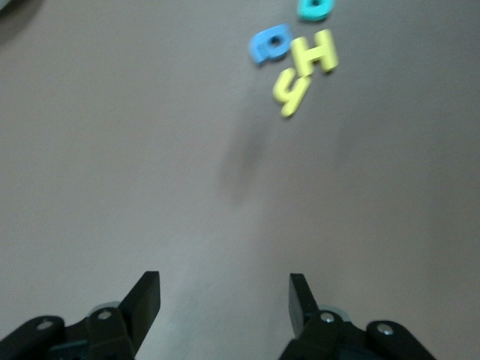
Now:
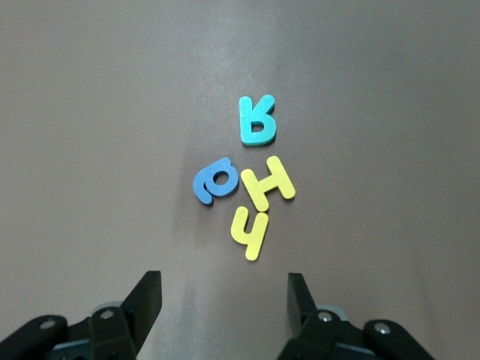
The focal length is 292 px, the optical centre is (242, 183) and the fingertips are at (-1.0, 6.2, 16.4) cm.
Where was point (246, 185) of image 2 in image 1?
[293, 52]
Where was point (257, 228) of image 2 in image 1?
[296, 90]
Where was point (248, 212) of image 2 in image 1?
[290, 77]
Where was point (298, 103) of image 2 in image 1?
out of view
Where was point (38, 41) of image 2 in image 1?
out of view
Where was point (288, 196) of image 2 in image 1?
[329, 67]
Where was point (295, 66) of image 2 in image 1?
out of view
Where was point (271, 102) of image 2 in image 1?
out of view
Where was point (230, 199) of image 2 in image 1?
[277, 64]
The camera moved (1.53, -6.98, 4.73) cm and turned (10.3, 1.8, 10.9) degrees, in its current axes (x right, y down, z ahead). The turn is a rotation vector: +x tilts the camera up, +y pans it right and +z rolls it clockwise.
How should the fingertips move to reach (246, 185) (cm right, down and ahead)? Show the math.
In image 1: (293, 52)
Lens distortion: small
With the camera's turn undone = (293, 52) rotated by (-10.3, -1.8, -10.9) degrees = (262, 105)
Parallax in y = 105 - 185 = -80 px
Pixels from centre = 105 - 183 = -78 px
Depth = (focal length × move down - pixels from centre × move ahead) / parallax = (292 × (-6.98) - (-78) × 4.73) / (-80) = (-2038.16 - (-368.94)) / (-80) = -1669.22 / (-80) = 20.9 cm
Right of the camera = (x - centre x) × depth / focal length = (246 - 242) × 20.9 / 292 = 0.3 cm
Down from the camera = (y - centre y) × depth / focal length = (185 - 183) × 20.9 / 292 = 0.1 cm
From the fingertips = (right, down, depth) - fingertips = (0.3, 0.1, 20.9) - (-1.0, 6.2, 16.4) = (1.3, -6.1, 4.5) cm
Is that point where the fingertips would close? no
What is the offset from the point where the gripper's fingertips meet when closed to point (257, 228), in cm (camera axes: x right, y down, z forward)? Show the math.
In image 1: (296, 90)
Lens distortion: small
With the camera's turn undone = (296, 90) rotated by (-10.3, -1.8, -10.9) degrees = (272, 138)
Parallax in y = 138 - 228 = -90 px
Pixels from centre = 138 - 183 = -45 px
Depth = (focal length × move down - pixels from centre × move ahead) / parallax = (292 × (-6.98) - (-45) × 4.73) / (-90) = (-2038.16 - (-212.85)) / (-90) = -1825.31 / (-90) = 20.3 cm
Right of the camera = (x - centre x) × depth / focal length = (257 - 242) × 20.3 / 292 = 1.0 cm
Down from the camera = (y - centre y) × depth / focal length = (228 - 183) × 20.3 / 292 = 3.1 cm
From the fingertips = (right, down, depth) - fingertips = (1.0, 3.1, 20.3) - (-1.0, 6.2, 16.4) = (2.0, -3.1, 3.9) cm
Is that point where the fingertips would close? no
